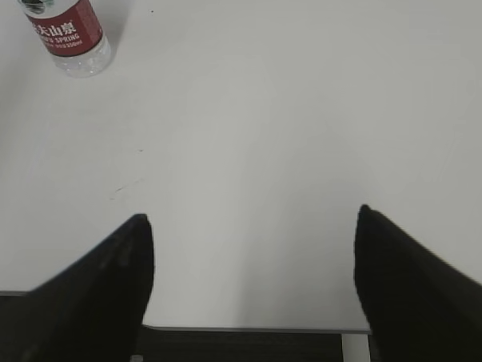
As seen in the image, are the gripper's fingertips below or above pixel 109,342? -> Above.
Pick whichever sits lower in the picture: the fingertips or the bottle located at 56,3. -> The fingertips.
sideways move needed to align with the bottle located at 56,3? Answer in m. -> 0.181 metres to the left.
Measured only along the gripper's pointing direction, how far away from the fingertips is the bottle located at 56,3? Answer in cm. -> 30.7 centimetres.
